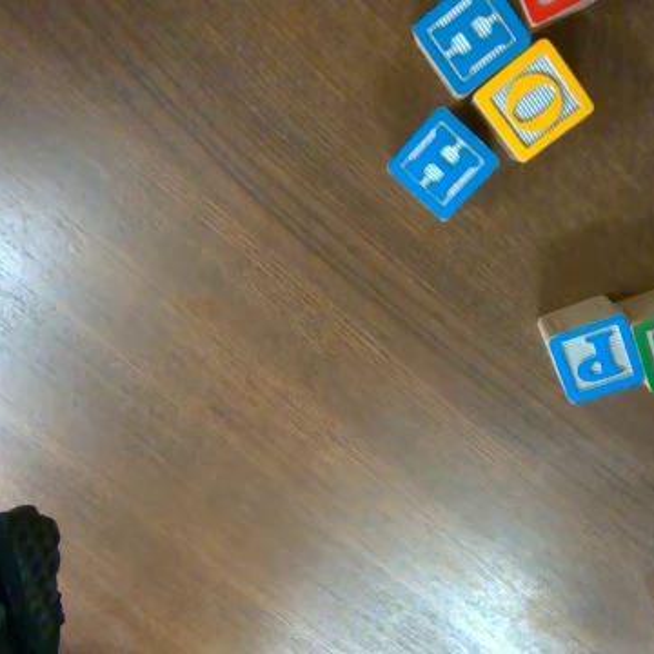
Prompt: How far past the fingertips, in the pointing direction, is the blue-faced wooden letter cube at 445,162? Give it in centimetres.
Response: 14.9 cm

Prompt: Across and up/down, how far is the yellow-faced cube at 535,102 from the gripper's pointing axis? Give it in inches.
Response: right 2.6 in / up 2.1 in

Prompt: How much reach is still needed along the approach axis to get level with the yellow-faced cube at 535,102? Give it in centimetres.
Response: 14.8 cm

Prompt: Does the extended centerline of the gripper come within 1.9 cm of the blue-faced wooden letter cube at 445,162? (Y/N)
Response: N

